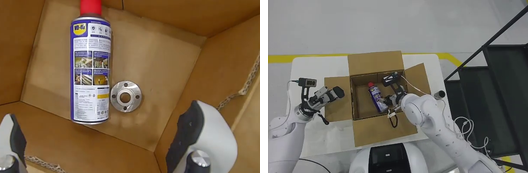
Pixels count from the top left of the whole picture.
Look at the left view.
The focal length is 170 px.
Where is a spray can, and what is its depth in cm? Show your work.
Position in the image: (91, 67)
Edges: (70, 59), (110, 59)
Apparent span = 110 - 70 = 40 px
Actual span: about 6.0 cm
Depth = focal length * actual span / apparent span = 170 * 6.0 / 40 = 25.5 cm
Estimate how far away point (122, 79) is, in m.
0.308
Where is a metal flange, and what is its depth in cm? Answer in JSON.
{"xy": [126, 97], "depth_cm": 30.8}
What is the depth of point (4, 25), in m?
0.236
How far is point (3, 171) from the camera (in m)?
0.075
